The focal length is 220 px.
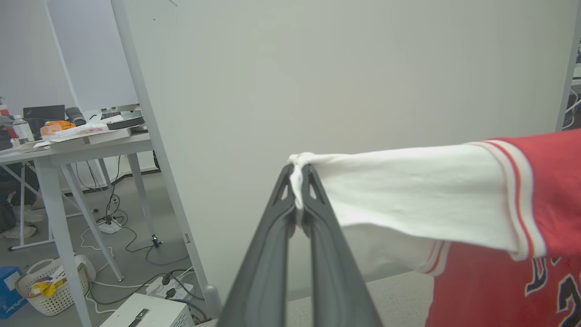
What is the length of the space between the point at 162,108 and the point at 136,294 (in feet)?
2.266

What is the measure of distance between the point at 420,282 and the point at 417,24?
23.01 inches

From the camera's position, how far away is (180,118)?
1.740ft

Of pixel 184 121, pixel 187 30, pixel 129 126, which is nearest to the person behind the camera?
pixel 187 30

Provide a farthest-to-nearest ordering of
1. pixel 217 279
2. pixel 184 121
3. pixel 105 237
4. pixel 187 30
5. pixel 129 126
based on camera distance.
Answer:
1. pixel 105 237
2. pixel 217 279
3. pixel 129 126
4. pixel 184 121
5. pixel 187 30

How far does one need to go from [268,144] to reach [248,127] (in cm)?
6.3

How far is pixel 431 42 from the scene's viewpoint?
51.6 centimetres

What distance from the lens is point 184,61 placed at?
0.494 m

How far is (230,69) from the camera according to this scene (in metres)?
0.505

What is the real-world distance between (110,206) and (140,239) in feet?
1.662

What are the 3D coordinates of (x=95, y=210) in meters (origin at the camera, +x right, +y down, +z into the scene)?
(-1.546, 0.422, 1.700)

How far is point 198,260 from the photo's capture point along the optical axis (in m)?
0.657

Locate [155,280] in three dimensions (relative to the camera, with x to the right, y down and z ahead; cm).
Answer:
(-60.2, 55.5, 96.4)

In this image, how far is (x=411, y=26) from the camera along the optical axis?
50.4 centimetres

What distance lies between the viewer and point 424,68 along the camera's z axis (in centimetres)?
53.2

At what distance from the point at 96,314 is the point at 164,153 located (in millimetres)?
873

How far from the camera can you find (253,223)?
628 mm

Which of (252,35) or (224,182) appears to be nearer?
(252,35)

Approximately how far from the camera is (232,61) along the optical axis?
1.644 ft

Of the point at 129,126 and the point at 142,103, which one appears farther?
the point at 129,126

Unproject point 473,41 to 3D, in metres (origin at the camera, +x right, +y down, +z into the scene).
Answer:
(0.453, -0.286, 0.523)

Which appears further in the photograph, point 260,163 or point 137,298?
point 137,298

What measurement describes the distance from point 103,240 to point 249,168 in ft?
3.146
